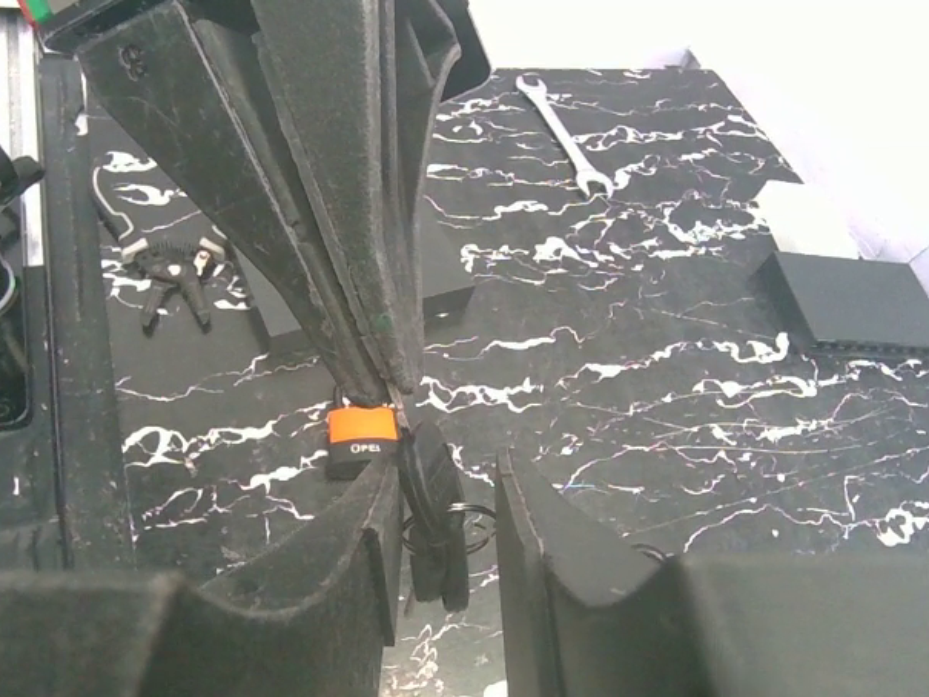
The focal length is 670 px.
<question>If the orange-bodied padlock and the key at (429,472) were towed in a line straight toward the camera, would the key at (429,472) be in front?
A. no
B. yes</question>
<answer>B.</answer>
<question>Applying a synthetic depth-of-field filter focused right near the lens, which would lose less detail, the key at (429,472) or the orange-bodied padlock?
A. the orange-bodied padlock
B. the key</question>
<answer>B.</answer>
